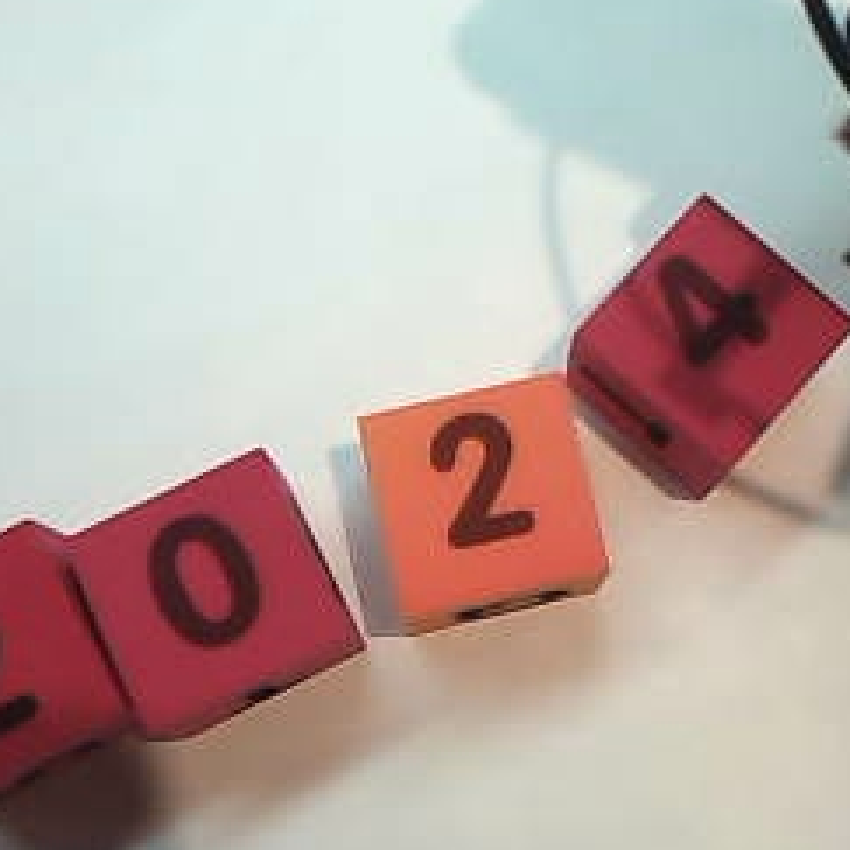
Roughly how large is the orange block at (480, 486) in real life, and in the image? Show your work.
True size ≈ 5.2 cm
Endpoints: (459, 397), (509, 608)
Size in the image = sqrt((509 - 459)^2 + (608 - 397)^2) = 217 px
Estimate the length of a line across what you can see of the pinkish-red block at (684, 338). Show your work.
True size ≈ 4.9 cm
Endpoints: (621, 284), (775, 416)
Size in the image = sqrt((775 - 621)^2 + (416 - 284)^2) = 203 px
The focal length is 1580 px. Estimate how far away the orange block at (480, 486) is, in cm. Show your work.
Distance from the camera = focal length * true size / size in the image = 1580 * 5.2 / 217 = 37.9 cm
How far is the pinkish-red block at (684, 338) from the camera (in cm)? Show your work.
Distance from the camera = focal length * true size / size in the image = 1580 * 4.9 / 203 = 38.1 cm
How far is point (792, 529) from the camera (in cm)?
43.0
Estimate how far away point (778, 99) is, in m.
0.461
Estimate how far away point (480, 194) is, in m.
0.449
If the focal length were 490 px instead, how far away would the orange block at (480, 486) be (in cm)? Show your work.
Distance from the camera = focal length * true size / size in the image = 490 * 5.2 / 217 = 11.7 cm
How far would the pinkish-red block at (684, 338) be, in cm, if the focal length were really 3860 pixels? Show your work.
Distance from the camera = focal length * true size / size in the image = 3860 * 4.9 / 203 = 93.2 cm
